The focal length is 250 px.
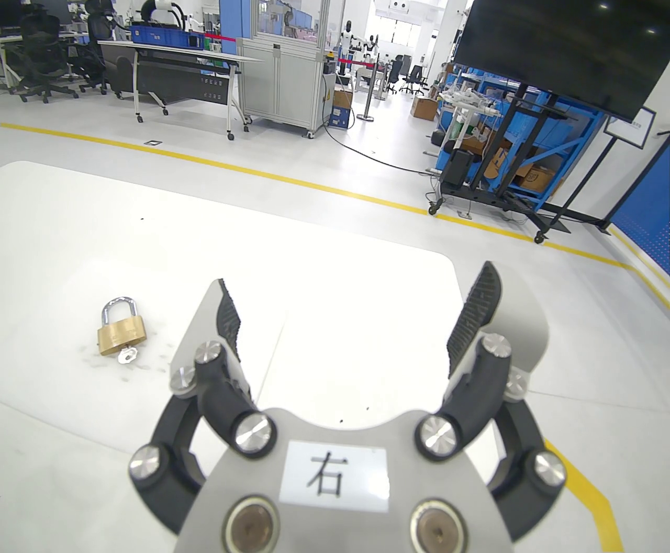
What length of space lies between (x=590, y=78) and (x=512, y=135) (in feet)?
2.16

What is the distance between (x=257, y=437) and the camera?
53mm

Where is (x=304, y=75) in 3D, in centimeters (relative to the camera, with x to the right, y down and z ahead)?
(-42.5, -214.4, 280.6)

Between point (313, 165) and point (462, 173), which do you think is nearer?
point (462, 173)

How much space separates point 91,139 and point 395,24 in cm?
613.8

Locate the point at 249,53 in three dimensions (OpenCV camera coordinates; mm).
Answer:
(-1050, -2356, 2699)

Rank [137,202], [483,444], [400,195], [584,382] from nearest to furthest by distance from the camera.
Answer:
1. [483,444]
2. [137,202]
3. [584,382]
4. [400,195]

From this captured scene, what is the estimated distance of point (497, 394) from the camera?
6.1 cm

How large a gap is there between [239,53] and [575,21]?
3040 mm

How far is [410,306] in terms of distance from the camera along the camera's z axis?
0.39 meters

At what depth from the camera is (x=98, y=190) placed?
45.5 cm

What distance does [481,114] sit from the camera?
257.8cm

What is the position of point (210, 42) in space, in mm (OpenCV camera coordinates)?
(-1435, -2382, 2533)

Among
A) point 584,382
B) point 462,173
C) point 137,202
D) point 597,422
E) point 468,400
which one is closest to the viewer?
point 468,400

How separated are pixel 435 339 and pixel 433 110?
6166 mm

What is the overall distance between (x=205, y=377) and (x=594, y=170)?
10.133ft

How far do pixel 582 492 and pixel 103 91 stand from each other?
234.09 inches

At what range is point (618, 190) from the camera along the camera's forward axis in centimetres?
229.9

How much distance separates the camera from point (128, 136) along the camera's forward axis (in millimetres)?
2356

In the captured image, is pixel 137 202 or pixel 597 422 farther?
pixel 597 422

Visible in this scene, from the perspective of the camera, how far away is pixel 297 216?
181.0cm

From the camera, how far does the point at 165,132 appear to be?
8.329 feet

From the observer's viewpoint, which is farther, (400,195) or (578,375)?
(400,195)
